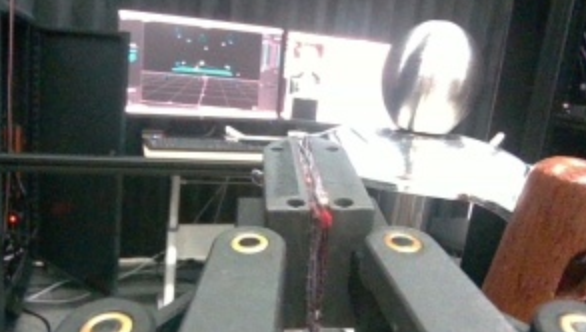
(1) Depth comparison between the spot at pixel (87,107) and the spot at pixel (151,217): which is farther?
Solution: spot at pixel (151,217)
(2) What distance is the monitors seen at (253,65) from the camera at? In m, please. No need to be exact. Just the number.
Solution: 1.6
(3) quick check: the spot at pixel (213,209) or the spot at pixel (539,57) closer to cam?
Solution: spot at pixel (539,57)
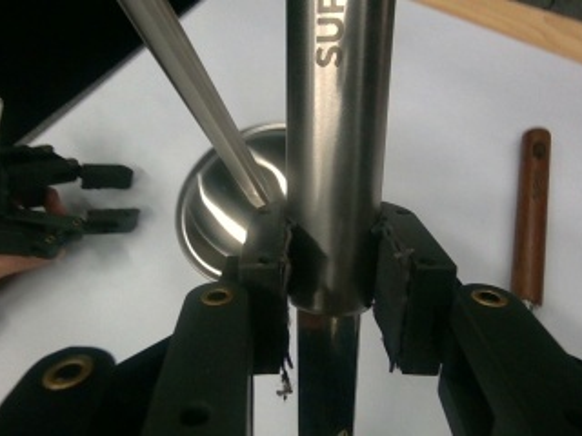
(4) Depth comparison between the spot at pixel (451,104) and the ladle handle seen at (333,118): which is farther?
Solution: spot at pixel (451,104)
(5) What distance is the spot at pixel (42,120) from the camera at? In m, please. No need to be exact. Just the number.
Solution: 1.2
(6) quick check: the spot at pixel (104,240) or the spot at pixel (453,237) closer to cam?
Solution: spot at pixel (453,237)
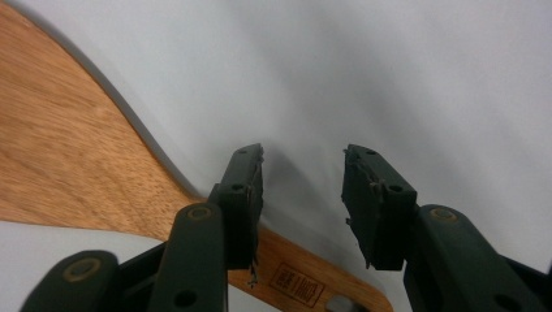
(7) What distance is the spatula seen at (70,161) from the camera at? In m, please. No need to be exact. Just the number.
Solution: 0.1
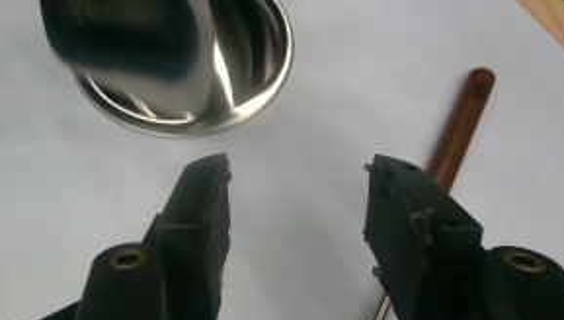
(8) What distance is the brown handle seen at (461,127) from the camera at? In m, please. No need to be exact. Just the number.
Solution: 0.3
